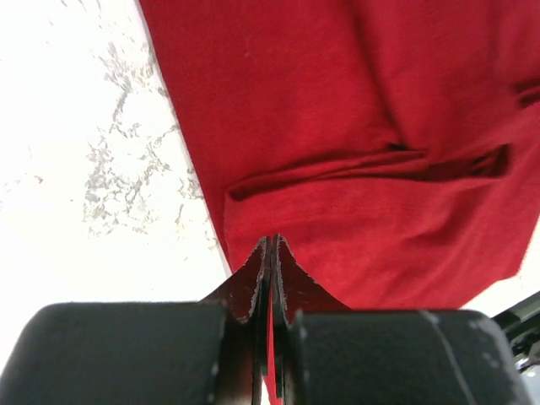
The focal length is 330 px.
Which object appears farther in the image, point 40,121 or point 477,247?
point 477,247

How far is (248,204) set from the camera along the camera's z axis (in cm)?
17.8

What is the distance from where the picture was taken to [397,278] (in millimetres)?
253

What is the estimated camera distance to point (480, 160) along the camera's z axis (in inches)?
8.81

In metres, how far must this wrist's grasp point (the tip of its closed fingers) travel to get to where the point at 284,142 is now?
0.06

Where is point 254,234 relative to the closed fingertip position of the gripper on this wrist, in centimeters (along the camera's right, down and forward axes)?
(-1.0, -0.1, 4.0)

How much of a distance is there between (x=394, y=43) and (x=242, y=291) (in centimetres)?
14.7

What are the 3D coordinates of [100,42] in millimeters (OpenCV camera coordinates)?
(-69, -64, 130)

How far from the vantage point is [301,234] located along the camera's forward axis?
199mm

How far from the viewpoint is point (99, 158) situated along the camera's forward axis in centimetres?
14.8

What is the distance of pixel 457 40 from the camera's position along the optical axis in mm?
179

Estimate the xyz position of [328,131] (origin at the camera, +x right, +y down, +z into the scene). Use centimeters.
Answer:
(2.9, -3.9, 18.0)

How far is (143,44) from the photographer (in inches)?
5.35

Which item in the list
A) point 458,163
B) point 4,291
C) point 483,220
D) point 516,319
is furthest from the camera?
point 516,319

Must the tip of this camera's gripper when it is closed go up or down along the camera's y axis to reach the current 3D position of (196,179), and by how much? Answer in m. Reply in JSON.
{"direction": "up", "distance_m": 0.031}

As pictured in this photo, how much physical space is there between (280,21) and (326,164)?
7.6 centimetres

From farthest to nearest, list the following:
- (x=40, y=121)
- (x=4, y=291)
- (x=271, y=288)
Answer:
(x=4, y=291) → (x=40, y=121) → (x=271, y=288)

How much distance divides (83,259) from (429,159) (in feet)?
0.68

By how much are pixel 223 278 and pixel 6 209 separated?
114mm

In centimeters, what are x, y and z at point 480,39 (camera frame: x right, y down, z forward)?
(11.6, -9.3, 18.5)

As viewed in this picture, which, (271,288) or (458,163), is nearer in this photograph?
(271,288)

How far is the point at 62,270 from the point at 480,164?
261 mm

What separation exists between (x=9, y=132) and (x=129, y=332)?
14.1cm

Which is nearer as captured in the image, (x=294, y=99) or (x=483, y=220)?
(x=294, y=99)

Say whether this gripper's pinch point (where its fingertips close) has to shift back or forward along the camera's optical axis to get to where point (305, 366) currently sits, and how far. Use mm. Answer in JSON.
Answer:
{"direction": "back", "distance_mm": 117}

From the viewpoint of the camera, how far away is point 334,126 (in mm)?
180

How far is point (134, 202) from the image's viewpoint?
0.535 feet
